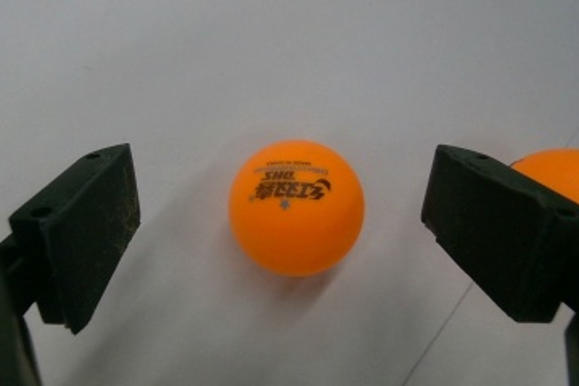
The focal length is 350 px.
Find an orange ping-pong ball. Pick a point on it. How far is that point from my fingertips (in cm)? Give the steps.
Where the fingertips would meet: at (274, 177), depth ≈ 10.8 cm
Orange ping-pong ball: at (296, 208), depth ≈ 8.5 cm
Forward = object depth - fingertip depth = 8.5 - 10.8 = -2.3 cm
Right of the fingertips ≈ 0.5 cm
Down from the fingertips ≈ 0.8 cm
Total distance = √(forward² + right² + down²) = √((-2.3)² + 0.5² + 0.8²) = 2.5 cm
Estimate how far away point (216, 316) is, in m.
0.109
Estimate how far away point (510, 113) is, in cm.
15.2
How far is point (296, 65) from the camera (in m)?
0.148
